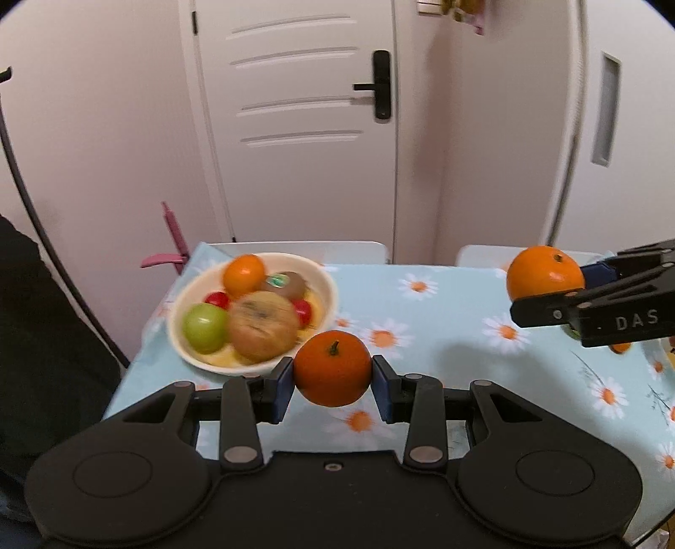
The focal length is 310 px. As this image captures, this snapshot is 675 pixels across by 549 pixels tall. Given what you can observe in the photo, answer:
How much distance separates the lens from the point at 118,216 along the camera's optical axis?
2.459ft

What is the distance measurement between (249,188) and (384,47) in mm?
821

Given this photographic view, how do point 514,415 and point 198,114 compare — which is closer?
point 514,415

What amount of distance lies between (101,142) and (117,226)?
26.0 cm

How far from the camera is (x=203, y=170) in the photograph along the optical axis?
1.229 meters

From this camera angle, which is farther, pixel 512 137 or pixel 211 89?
pixel 211 89

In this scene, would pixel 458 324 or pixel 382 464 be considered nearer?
pixel 382 464

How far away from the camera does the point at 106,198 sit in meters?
0.685

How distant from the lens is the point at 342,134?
1.123 meters

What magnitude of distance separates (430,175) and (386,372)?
1241mm

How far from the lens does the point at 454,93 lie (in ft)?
2.865

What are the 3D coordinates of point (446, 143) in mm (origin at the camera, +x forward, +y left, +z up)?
(1087, -439, 585)

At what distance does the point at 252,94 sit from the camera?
3.392ft

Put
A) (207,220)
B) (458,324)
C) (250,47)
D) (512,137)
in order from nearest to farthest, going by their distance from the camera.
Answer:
(458,324)
(512,137)
(250,47)
(207,220)

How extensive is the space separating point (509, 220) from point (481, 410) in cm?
65.2

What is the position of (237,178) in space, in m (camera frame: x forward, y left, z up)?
(1.268, 0.423, 0.497)

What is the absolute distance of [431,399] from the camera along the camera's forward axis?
8.6 centimetres

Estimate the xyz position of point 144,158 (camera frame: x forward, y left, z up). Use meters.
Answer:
(0.829, 0.626, 0.436)

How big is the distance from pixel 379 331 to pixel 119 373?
637mm

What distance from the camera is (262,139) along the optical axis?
115.8 cm

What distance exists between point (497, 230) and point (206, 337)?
0.672m

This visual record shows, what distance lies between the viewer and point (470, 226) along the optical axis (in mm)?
880

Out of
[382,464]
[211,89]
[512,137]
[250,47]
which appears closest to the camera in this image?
[382,464]
